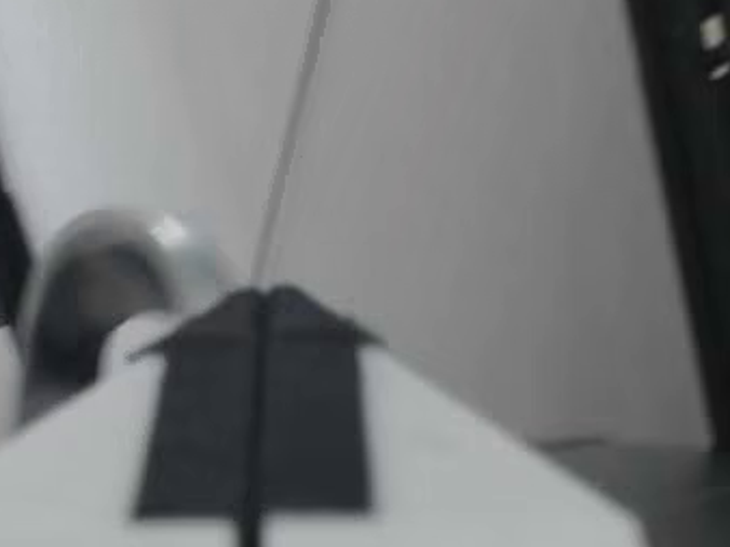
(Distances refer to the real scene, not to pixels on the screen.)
The straight-line distance between the spot at [499, 238] and the spot at [154, 31] is 222 mm.
The camera is separated from the spot at [698, 487] by 328 mm.
Between the spot at [14, 206] and the spot at [391, 318], the nearer to the camera turns out to be the spot at [391, 318].
Looking at the spot at [154, 31] and the spot at [499, 238], the camera sits closer to the spot at [499, 238].
The camera is separated from the spot at [474, 154] by 448 mm.
